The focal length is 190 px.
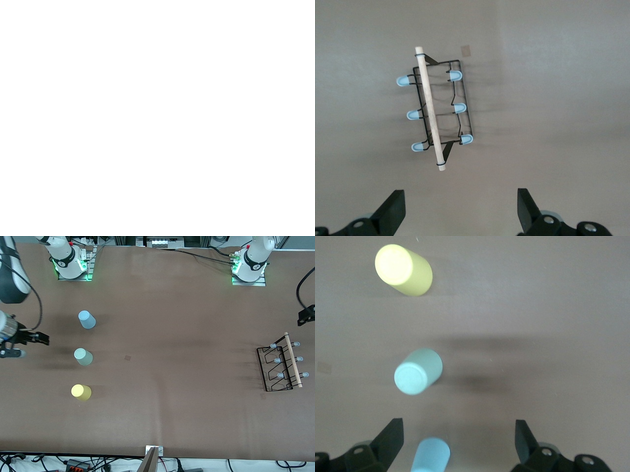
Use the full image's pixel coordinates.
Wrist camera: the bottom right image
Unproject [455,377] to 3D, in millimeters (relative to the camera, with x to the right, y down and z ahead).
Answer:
(-39, 48, 395)

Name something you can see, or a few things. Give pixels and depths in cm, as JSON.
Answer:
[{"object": "grey-green cup", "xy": [417, 371], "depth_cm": 29.9}, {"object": "yellow cup", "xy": [403, 270], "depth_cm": 27.6}, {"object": "blue cup", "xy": [431, 456], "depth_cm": 38.8}]

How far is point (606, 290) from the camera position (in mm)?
348

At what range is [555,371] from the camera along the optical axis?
15.13 inches

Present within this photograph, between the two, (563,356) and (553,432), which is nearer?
(563,356)

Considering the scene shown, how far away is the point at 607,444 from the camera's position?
0.417 meters

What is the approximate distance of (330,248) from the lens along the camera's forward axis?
35.0cm

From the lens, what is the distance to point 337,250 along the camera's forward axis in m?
0.351

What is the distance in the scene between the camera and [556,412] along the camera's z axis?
0.404 m

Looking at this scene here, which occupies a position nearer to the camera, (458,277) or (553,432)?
(458,277)

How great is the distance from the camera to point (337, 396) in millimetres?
415

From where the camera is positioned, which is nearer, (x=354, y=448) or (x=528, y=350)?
(x=354, y=448)

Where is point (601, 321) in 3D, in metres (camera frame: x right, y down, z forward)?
(0.243, -0.064, 0.360)

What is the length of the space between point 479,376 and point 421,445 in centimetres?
20.4

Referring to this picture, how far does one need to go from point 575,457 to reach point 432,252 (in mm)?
368

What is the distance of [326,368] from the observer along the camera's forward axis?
15.80 inches

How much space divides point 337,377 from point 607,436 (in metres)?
0.598

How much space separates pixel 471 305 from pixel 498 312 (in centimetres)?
5.3
